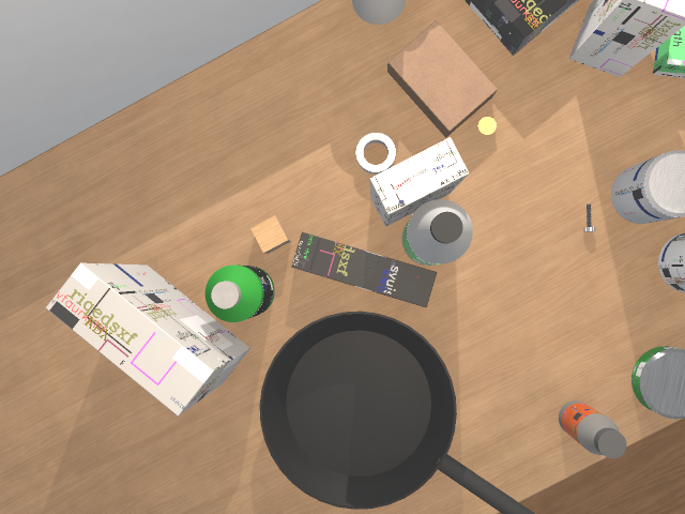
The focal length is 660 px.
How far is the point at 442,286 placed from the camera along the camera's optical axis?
843 mm

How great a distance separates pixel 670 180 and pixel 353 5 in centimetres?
43.9

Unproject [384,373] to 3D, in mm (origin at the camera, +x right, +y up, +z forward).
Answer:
(54, -148, 840)

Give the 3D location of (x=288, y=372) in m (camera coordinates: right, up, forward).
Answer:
(-0.069, -0.147, 0.838)

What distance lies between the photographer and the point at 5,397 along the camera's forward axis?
0.87 m

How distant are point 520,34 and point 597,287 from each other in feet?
1.07

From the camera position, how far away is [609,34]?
2.422 feet

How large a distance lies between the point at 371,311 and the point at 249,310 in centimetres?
17.4

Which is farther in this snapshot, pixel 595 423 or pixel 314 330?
pixel 314 330

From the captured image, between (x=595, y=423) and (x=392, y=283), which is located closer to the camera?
(x=595, y=423)

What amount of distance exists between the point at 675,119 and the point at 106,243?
750 millimetres

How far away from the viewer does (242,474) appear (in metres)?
0.85

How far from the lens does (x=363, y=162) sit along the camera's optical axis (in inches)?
32.77

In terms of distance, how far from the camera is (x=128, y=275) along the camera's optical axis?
752 millimetres

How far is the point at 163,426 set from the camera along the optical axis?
2.810ft

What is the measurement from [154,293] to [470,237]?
0.36 metres

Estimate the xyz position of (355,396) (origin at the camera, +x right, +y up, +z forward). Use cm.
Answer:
(1.7, -17.9, 84.1)

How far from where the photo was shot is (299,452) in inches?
32.91

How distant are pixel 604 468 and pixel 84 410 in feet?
3.95

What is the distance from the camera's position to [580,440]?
0.74 metres
